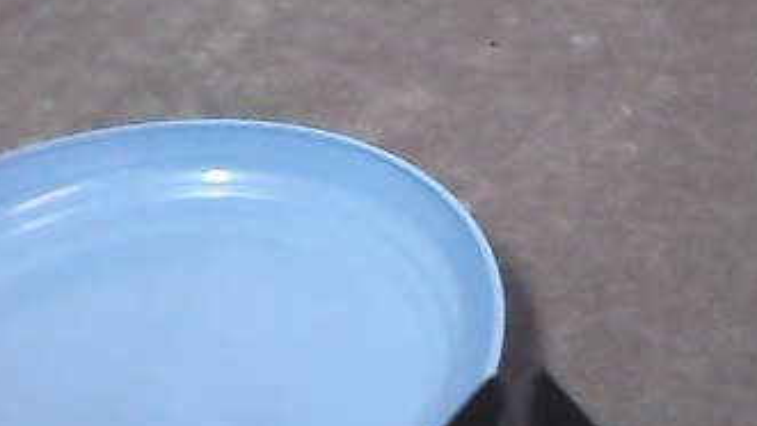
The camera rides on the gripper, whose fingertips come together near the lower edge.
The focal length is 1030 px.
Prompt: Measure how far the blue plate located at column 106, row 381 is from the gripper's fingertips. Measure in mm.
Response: 203 mm.

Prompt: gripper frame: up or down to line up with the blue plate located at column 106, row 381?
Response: Down.

